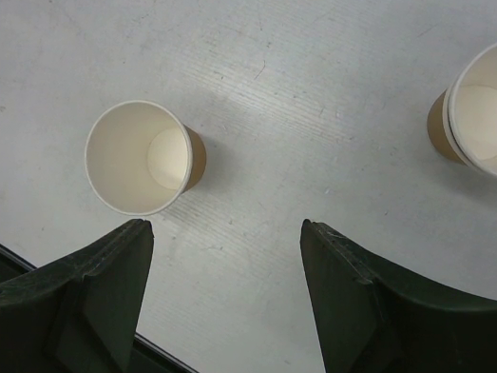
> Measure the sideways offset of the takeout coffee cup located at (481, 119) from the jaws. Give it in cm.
right by 20.9
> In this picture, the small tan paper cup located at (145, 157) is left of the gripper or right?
left
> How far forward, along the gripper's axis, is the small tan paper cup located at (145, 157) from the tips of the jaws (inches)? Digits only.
6.5
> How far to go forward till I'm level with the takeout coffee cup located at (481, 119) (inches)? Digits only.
5.5
